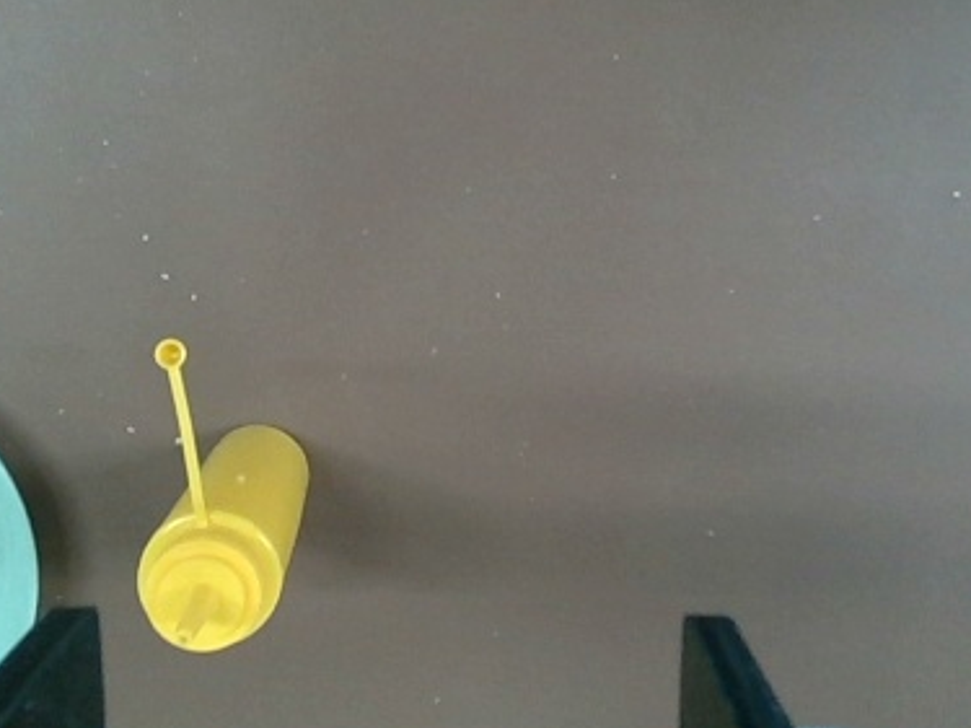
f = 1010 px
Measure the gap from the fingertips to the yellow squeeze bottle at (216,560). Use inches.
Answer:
Roughly 7.0 inches.
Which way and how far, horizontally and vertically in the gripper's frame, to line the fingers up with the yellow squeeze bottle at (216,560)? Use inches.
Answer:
Left 2.7 inches; down 2.0 inches.
